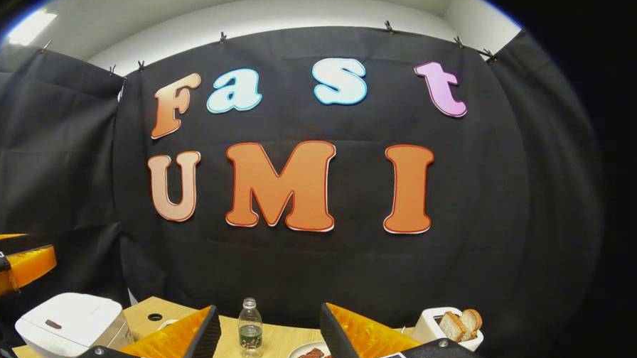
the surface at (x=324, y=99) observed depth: 748 mm
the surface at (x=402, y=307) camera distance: 623 mm
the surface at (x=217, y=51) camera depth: 817 mm
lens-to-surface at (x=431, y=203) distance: 667 mm
